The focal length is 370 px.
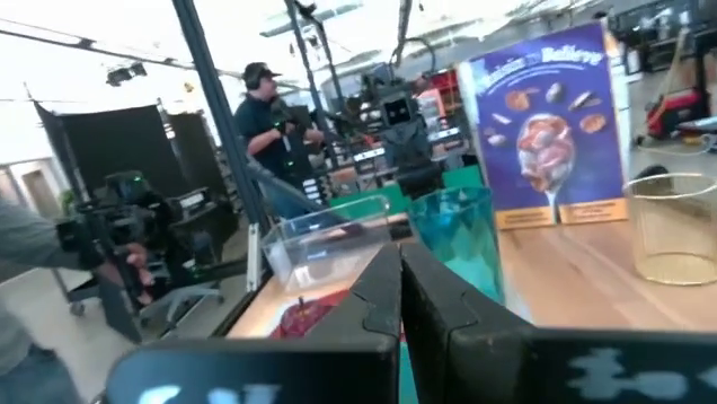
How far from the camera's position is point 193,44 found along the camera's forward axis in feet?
2.405

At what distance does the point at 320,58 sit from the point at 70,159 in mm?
2455

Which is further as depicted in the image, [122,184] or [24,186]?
[24,186]

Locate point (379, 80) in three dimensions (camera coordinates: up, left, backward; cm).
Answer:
(19.6, -3.4, -58.7)

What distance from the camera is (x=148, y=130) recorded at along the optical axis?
10.963 feet

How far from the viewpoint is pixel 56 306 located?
12.077 feet

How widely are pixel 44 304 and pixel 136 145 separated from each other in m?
2.034

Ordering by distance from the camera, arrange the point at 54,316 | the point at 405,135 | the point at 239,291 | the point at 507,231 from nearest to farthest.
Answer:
the point at 405,135 < the point at 507,231 < the point at 239,291 < the point at 54,316

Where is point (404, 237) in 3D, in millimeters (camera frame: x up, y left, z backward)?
(-72, -94, -747)

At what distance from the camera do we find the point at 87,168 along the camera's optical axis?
2853 mm

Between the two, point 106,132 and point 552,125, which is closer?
point 552,125

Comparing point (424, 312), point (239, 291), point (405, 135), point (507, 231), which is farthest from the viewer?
point (239, 291)

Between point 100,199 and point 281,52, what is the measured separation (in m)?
4.726

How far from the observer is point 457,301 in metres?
0.069

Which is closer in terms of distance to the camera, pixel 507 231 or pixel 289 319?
pixel 289 319

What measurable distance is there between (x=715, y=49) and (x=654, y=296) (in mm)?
4667

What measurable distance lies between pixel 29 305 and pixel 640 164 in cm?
606.0

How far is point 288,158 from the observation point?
7.858ft

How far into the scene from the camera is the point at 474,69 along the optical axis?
59.4 centimetres

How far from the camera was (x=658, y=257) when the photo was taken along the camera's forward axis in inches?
15.93

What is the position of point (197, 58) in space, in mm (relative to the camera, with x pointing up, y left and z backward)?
(294, 328, -739)

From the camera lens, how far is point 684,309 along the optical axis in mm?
352

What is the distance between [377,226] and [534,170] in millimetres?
283
